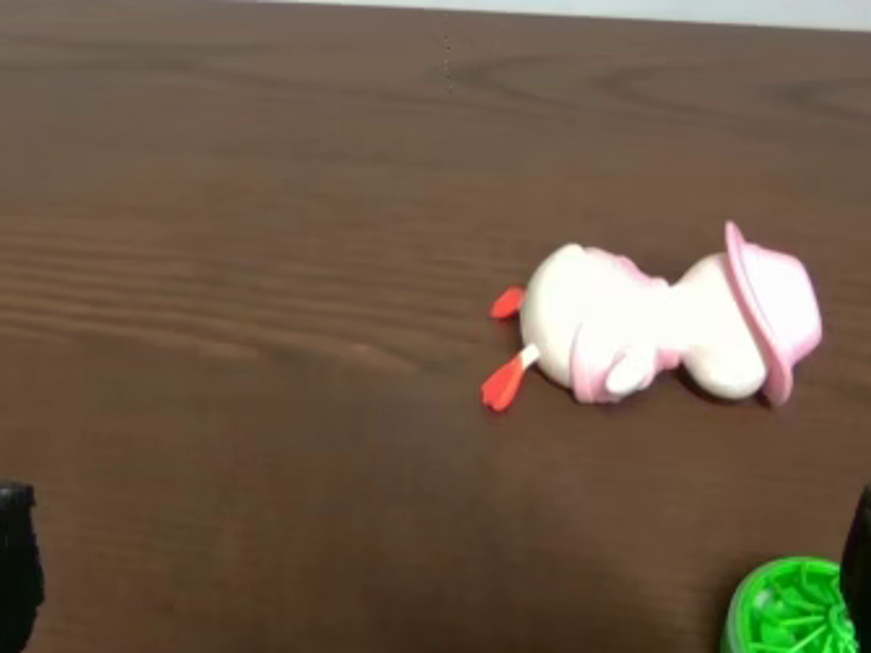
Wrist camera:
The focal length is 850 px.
To push the green round toy at (791, 641) away from the pink duck toy at (617, 323), which side of the green round toy at (791, 641) does my hand go on, right or left, from the camera's view?
Answer: left
With image x growing to the right, if the target is the green round toy at (791, 641) and the gripper is at the pink duck toy at (617, 323), is the error (target x minus gripper x) negative or positive?
Answer: positive
